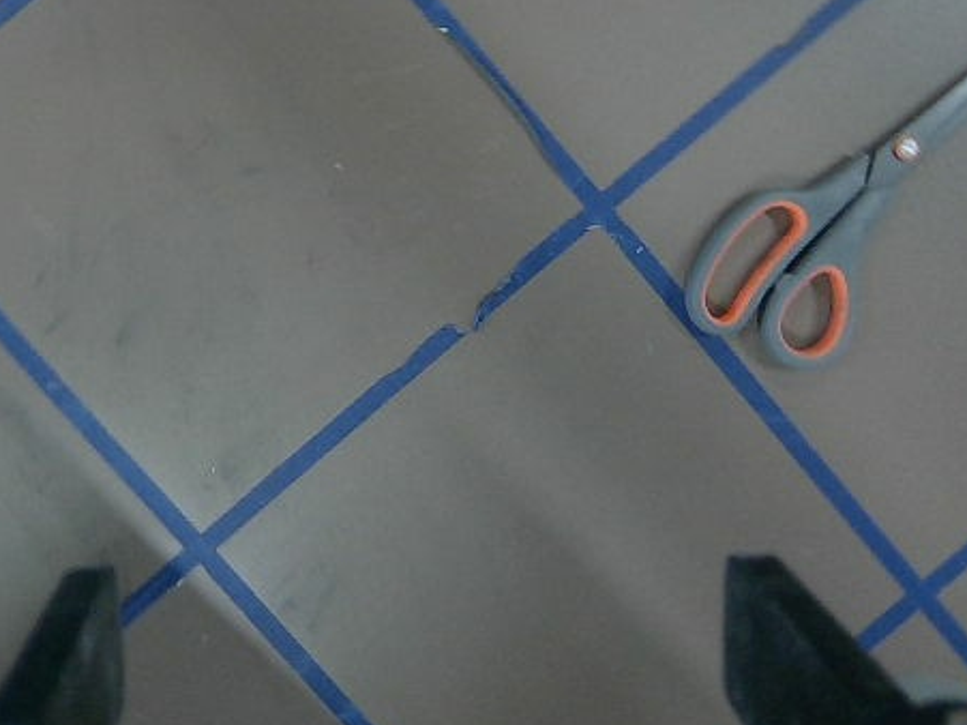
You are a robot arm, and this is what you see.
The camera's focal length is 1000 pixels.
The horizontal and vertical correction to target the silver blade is 252 mm right and 72 mm up.
